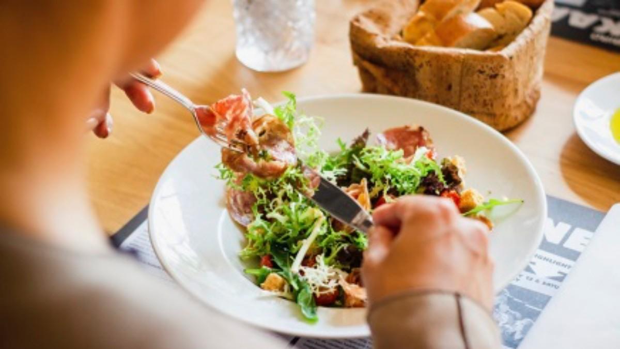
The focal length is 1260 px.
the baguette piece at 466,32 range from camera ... 107 cm.
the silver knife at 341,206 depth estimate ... 87 cm.
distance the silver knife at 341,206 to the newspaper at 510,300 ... 15 cm.
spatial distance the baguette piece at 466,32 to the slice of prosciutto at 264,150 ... 25 cm.
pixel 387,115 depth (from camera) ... 104 cm.
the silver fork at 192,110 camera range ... 92 cm.
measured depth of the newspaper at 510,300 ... 91 cm.
